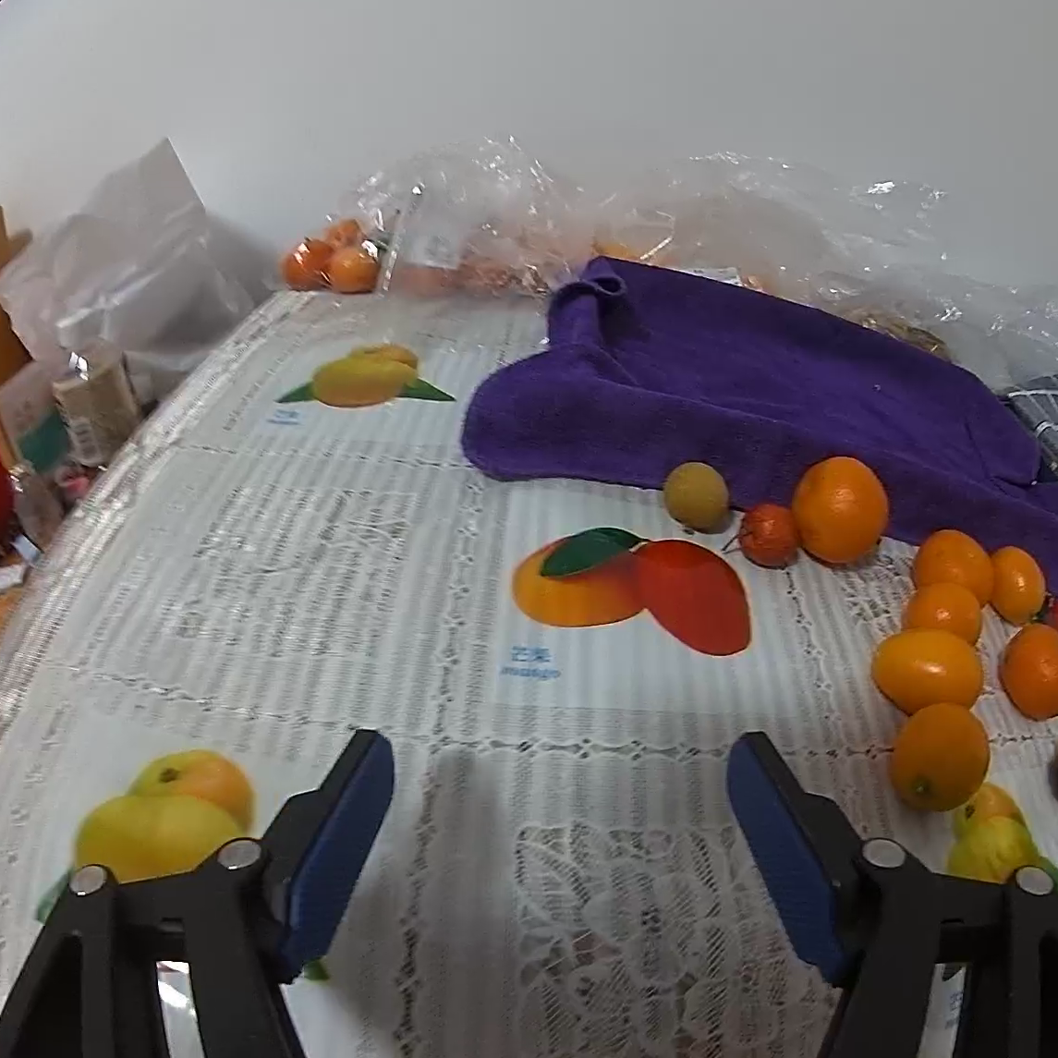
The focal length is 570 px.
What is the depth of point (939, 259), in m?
0.346
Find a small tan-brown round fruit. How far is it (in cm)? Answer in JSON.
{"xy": [696, 494], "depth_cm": 20.9}
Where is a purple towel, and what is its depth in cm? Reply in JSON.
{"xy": [660, 369], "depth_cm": 29.8}
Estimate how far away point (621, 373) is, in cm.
23.1
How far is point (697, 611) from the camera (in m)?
0.190
